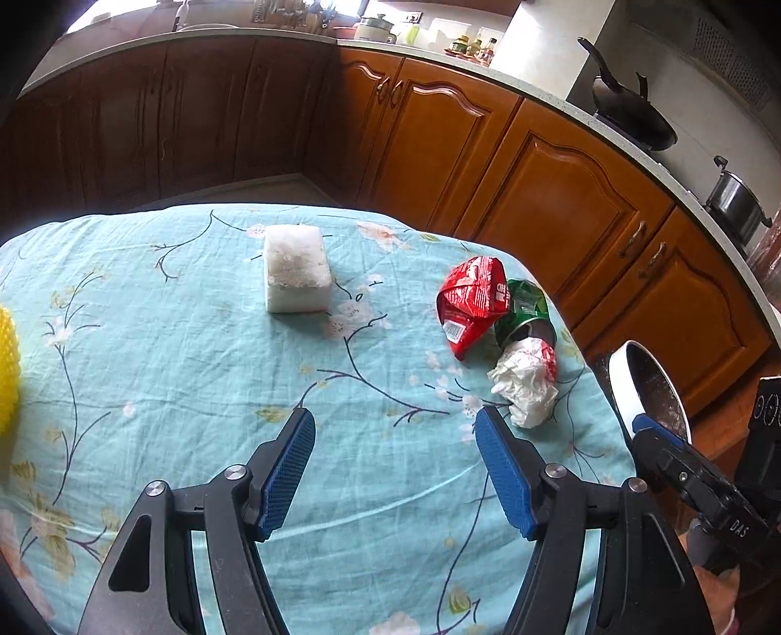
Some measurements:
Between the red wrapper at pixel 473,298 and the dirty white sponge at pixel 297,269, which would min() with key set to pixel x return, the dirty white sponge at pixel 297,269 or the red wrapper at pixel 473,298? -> the dirty white sponge
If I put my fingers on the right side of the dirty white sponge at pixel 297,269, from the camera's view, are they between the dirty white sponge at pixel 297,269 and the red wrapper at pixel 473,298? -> yes
